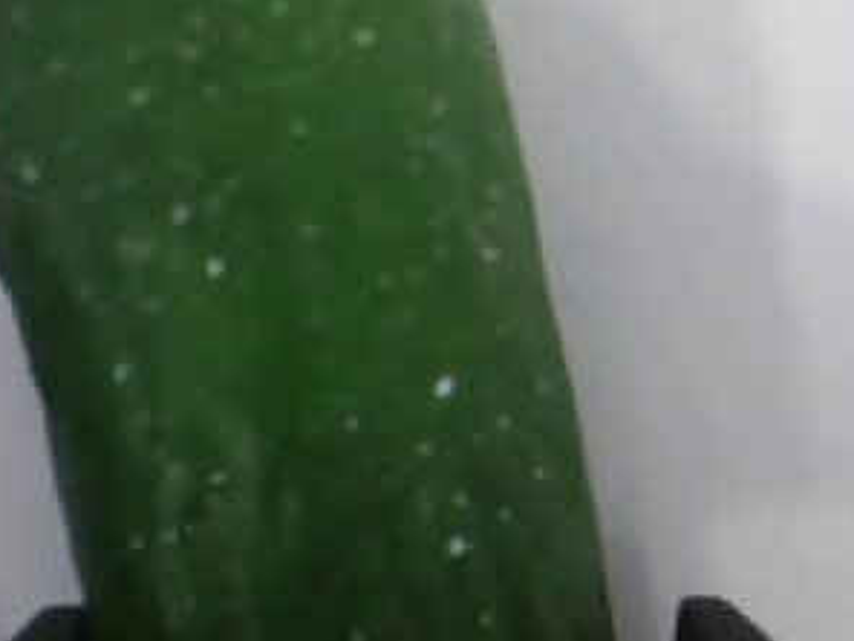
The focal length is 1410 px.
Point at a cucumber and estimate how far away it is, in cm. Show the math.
Location: (327, 515)
Opposite edges: (65, 499), (572, 399)
Apparent size = √((572 - 65)² + (499 - 399)²) = 517 px
Physical size ≈ 3.8 cm
Distance from the camera = focal length × physical size / apparent size = 1410 × 3.8 / 517 = 10.4 cm
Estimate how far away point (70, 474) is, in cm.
10.5
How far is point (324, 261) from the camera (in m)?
0.096
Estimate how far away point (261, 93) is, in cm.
9.6
